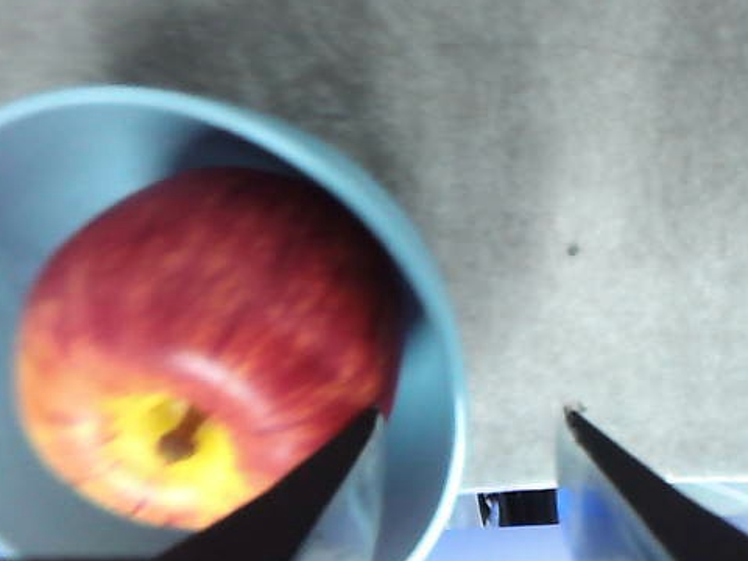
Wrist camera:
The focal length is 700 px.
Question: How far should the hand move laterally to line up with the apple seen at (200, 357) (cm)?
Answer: 4.5 cm to the left

